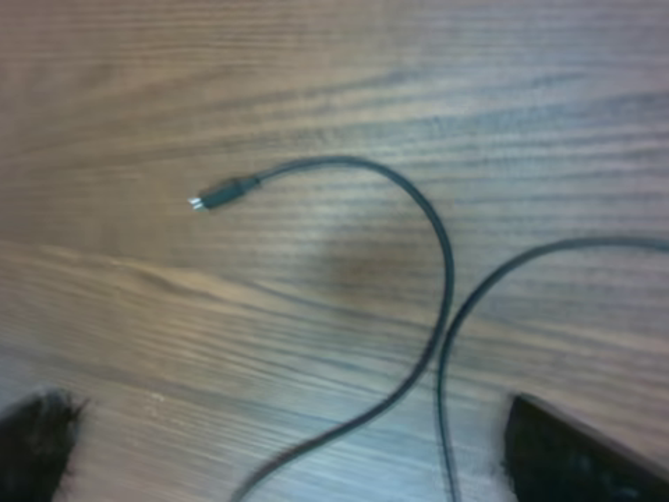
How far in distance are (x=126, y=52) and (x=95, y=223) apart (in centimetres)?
10.8

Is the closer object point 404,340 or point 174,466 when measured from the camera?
point 404,340

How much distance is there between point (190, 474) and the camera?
0.280 m

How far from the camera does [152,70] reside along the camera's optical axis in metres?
0.262

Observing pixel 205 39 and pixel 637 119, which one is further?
pixel 205 39

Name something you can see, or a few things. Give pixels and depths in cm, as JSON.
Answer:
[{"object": "plug", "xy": [218, 195], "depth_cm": 25.9}]

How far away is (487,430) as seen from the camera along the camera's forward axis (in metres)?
0.243

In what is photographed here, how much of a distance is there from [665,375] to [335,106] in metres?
0.207

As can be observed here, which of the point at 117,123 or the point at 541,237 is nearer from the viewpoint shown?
the point at 541,237

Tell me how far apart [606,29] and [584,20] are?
11 millimetres

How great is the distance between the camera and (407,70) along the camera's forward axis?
0.235m

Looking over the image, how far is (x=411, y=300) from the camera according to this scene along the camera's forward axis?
245 millimetres

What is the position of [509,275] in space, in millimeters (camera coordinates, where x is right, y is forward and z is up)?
(87, 234, -12)

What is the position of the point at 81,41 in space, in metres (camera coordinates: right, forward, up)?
(-0.160, 0.269, 0.133)

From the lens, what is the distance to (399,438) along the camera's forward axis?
0.827 ft

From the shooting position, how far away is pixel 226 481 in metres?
0.275

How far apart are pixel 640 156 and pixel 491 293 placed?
0.299ft

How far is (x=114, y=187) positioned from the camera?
10.75 inches
